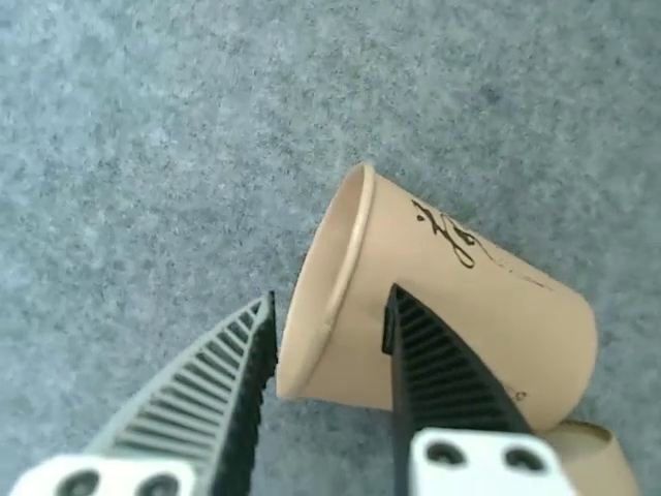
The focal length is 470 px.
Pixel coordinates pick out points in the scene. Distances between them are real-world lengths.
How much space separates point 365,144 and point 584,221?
0.09 metres

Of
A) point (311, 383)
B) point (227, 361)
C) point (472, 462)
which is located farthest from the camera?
point (311, 383)

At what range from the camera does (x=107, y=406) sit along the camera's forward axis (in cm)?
16.7

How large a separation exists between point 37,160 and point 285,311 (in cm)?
10.5

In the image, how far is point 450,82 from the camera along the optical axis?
0.19m

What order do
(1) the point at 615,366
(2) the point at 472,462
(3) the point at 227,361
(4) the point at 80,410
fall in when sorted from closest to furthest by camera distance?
(2) the point at 472,462 < (3) the point at 227,361 < (4) the point at 80,410 < (1) the point at 615,366

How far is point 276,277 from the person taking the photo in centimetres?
17.5

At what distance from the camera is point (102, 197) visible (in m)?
0.17

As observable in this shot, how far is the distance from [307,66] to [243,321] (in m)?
0.11

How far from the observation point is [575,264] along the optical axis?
0.19m

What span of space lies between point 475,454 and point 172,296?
0.414 feet

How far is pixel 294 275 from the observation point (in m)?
0.17

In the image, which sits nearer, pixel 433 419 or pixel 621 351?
pixel 433 419

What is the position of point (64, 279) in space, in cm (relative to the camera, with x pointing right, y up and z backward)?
(-9.5, -1.1, -16.7)

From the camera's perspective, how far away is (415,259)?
12.7 cm

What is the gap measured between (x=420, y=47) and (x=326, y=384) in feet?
0.44

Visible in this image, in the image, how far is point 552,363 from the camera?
13.8 cm

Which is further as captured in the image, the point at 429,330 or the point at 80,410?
the point at 80,410

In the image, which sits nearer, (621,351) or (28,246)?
(28,246)

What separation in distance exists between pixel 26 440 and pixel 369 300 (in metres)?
0.13

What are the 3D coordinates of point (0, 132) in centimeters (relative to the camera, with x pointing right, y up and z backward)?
(-11.9, 4.2, -16.8)

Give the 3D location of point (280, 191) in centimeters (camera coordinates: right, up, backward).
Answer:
(-1.9, 2.2, -17.6)

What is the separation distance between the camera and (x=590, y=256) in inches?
7.39
